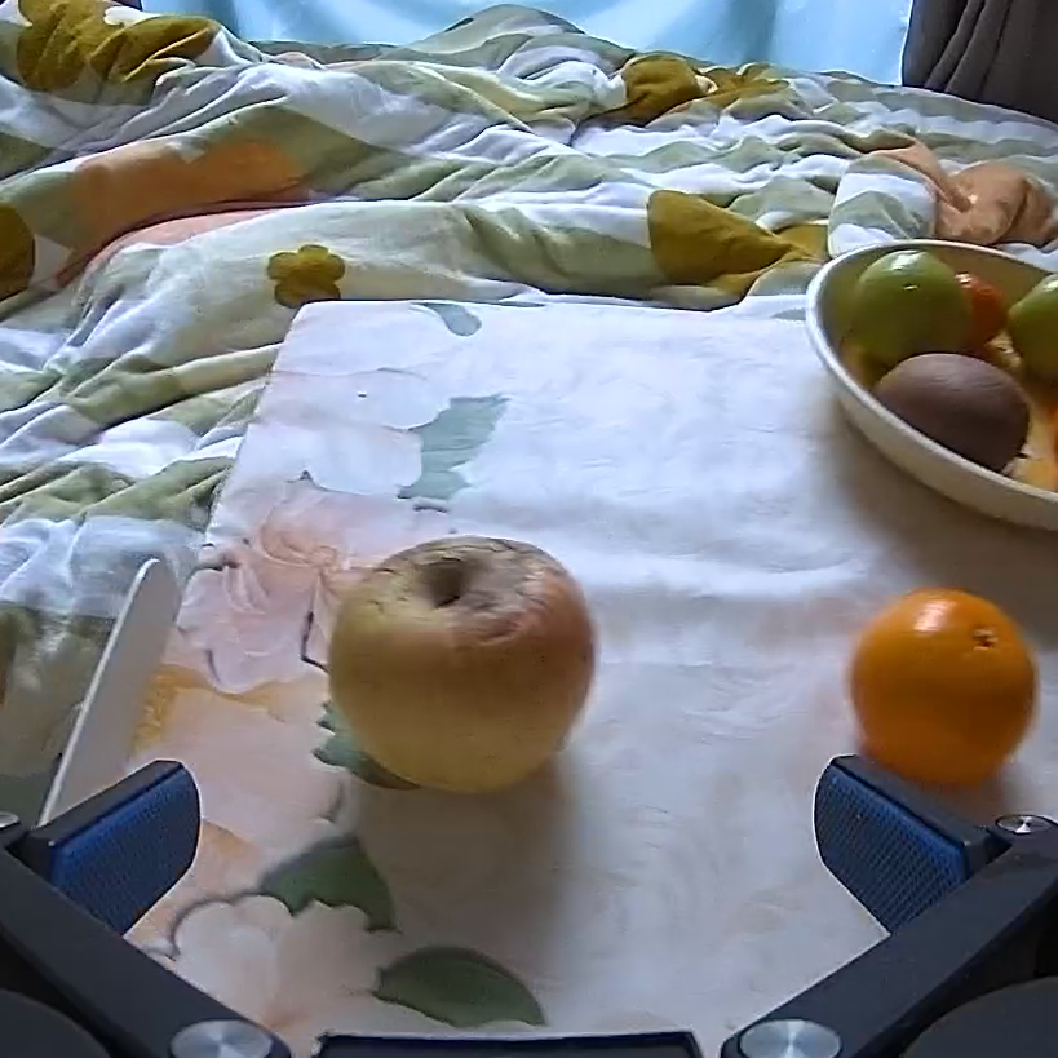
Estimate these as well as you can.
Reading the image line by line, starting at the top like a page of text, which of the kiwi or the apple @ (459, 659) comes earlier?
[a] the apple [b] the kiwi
b
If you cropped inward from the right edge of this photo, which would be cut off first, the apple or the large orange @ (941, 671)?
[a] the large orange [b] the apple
a
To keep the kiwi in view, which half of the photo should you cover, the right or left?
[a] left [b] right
a
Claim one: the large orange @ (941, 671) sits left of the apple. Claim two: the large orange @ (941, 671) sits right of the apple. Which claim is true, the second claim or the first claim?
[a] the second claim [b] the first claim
a
